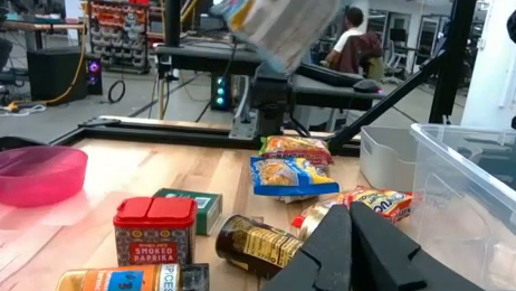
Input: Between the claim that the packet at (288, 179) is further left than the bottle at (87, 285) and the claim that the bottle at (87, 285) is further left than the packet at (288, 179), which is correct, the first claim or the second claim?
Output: the second claim
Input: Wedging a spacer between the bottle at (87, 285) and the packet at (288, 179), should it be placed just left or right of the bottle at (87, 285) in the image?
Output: right
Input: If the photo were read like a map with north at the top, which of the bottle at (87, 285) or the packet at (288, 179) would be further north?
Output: the packet
